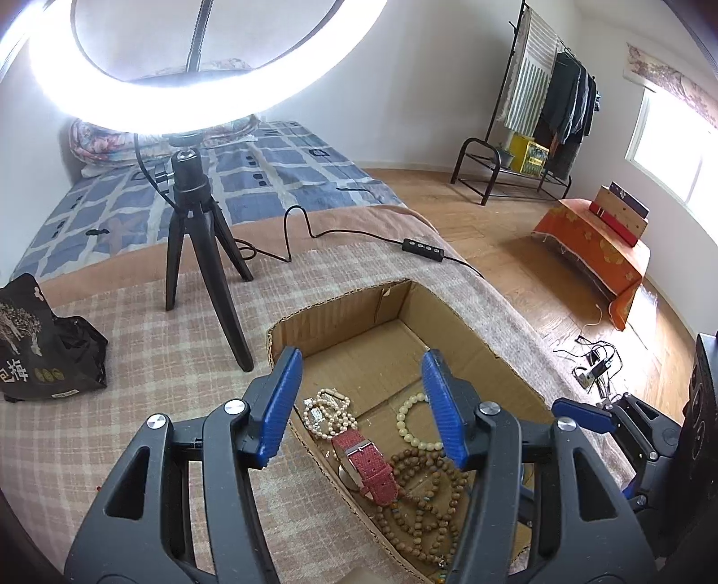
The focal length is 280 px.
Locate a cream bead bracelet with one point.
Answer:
[411, 425]

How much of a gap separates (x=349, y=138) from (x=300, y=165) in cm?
97.5

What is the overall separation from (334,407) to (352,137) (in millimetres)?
1638

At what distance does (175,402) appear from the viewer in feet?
0.654

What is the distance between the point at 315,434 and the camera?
20.4cm

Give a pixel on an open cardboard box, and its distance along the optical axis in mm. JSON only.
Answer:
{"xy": [453, 315], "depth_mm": 259}

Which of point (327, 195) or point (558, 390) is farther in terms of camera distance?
point (327, 195)

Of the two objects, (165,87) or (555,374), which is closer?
(165,87)

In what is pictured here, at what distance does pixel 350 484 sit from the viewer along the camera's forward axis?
0.176 meters

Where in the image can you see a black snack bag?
(41, 346)

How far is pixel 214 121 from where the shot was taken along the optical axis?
0.472 feet

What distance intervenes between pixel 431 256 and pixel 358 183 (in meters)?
0.335

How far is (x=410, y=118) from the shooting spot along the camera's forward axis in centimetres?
157.3

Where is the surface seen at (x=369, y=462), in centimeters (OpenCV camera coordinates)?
(0.7, 11.4, 14.9)

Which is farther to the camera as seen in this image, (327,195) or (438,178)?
(438,178)

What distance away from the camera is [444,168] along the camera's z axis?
1.977 meters

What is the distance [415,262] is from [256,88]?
335mm

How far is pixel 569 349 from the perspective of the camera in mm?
791

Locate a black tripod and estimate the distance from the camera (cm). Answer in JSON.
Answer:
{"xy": [198, 243], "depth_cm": 19.6}

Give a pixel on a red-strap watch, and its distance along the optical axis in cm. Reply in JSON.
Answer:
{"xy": [366, 461], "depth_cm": 14.9}

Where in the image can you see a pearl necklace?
[328, 413]

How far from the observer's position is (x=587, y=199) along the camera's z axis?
78.06 inches

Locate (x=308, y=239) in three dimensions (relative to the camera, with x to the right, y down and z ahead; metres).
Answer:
(-0.080, -0.068, 0.421)
